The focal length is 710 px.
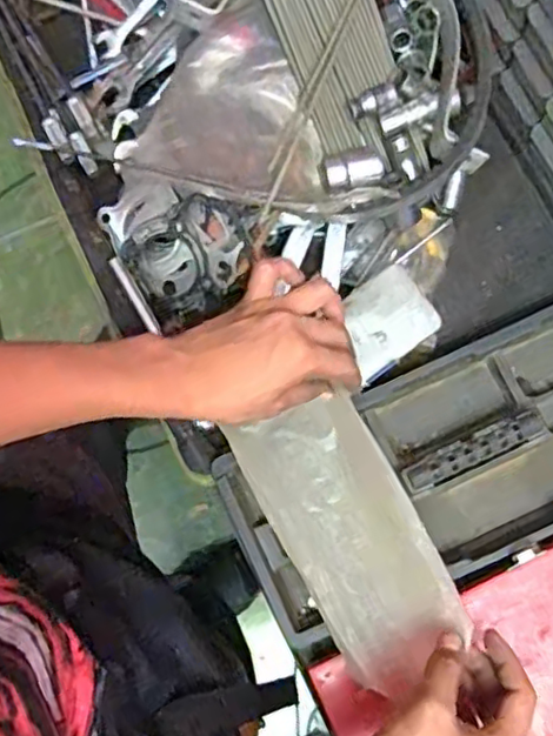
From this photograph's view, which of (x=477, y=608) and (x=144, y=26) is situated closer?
(x=477, y=608)

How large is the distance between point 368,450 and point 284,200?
0.201m

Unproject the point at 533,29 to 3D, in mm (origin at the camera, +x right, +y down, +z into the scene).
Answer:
(194, -254, 535)

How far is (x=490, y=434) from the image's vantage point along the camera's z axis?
540 mm

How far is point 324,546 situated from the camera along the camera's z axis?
517 millimetres

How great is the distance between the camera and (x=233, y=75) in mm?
581

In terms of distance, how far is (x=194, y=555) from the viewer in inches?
50.64

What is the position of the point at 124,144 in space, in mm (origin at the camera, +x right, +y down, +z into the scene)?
(-131, -194, 629)

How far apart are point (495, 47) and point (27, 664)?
56.0 centimetres

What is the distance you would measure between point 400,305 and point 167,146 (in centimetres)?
22.1

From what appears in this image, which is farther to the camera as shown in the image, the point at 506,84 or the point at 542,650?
the point at 506,84

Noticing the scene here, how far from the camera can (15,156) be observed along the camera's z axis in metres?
1.459

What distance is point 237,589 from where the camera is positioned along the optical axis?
1262 mm

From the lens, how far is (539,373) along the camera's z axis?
0.585 m

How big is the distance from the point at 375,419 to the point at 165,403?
7.77 inches

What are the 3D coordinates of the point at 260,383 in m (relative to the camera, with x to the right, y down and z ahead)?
(-0.010, 0.011, 0.472)

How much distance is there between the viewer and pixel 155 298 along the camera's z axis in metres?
0.616

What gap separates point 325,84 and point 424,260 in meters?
0.165

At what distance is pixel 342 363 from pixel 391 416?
0.119 metres

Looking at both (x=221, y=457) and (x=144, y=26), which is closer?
(x=221, y=457)

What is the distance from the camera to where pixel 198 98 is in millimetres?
576
